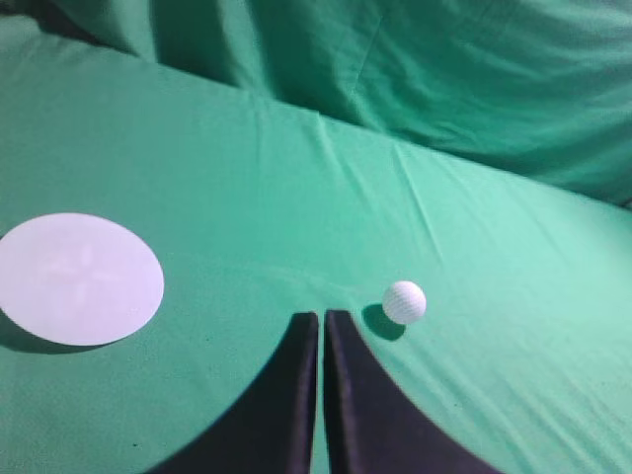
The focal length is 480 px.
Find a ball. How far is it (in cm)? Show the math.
Location: (405, 300)
Opposite edges: (404, 280), (404, 325)
Size in the image = 325 − 280 = 45 px
Actual size ≈ 4.0 cm
Depth = focal length × actual size / size in the image = 480 × 4.0 / 45 = 42.7 cm
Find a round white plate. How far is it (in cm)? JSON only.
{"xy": [79, 278], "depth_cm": 35.5}
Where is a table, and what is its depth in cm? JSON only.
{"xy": [247, 197], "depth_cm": 51.6}
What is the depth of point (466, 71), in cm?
75.0
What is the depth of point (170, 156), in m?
0.52
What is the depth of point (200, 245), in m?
0.44
